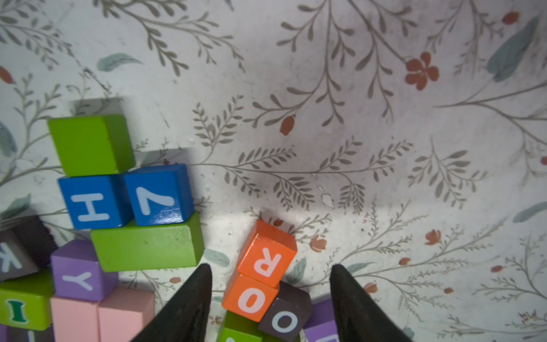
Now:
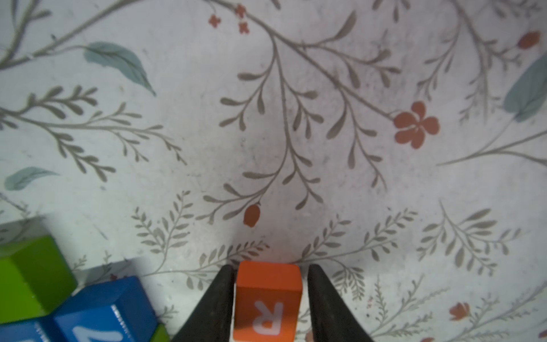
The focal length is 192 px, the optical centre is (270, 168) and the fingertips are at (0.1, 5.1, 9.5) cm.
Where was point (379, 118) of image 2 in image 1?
[395, 60]
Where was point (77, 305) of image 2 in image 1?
[142, 171]
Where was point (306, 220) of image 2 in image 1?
[328, 136]
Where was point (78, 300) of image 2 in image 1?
[140, 170]
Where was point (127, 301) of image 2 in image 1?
[181, 176]
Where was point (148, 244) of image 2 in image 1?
[201, 137]
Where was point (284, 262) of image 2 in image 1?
[305, 171]
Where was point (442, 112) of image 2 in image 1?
[442, 64]
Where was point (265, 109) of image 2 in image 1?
[313, 37]
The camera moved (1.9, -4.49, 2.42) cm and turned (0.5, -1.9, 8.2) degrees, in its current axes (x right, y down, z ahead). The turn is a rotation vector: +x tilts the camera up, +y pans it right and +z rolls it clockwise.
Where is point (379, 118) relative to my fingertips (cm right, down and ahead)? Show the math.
Same point in image 1: (395, 60)
Lens distortion: small, but non-square pixels can throw off triangulation
Depth ≈ 8.0 cm
Right of the camera = (x - centre x) * depth / focal length = (379 - 270) * 8.0 / 192 = 4.5 cm
Down from the camera = (y - centre y) * depth / focal length = (118 - 168) * 8.0 / 192 = -2.1 cm
Offset = (right, down, depth) - fingertips = (4.5, -2.1, 8.0) - (0.1, 5.1, 9.5) = (4.4, -7.2, -1.5) cm
Between the fingers? no
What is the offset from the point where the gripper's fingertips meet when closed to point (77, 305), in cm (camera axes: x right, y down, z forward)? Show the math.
Same point in image 1: (142, 171)
Lens distortion: small
Without the rotation = (142, 171) rotated by (-0.5, 1.9, -8.2) degrees = (153, 190)
Parallax in y = 190 - 305 = -115 px
Pixels from centre = 190 - 168 = 22 px
Depth = (focal length * move down - pixels from centre * move ahead) / parallax = (192 * (-4.49) - 22 * 2.42) / (-115) = (-862.08 - 53.24) / (-115) = -915.32 / (-115) = 8.0 cm
Right of the camera ≈ -8.0 cm
Down from the camera ≈ 5.3 cm
Offset = (right, down, depth) - fingertips = (-8.0, 5.3, 8.0) - (0.1, 5.1, 9.5) = (-8.1, 0.2, -1.5) cm
Between the fingers? no
